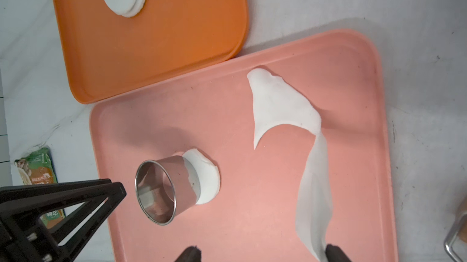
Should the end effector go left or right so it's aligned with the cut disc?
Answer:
Left
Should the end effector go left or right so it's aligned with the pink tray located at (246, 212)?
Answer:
Left
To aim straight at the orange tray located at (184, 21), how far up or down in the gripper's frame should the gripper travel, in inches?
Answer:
Up: 4 inches
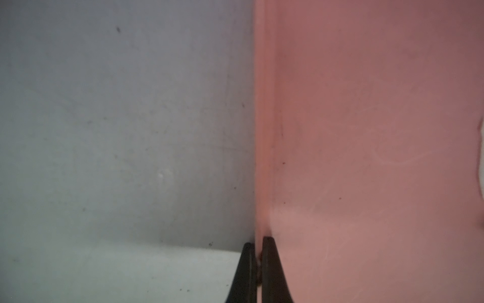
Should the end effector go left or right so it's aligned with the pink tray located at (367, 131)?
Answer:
Right
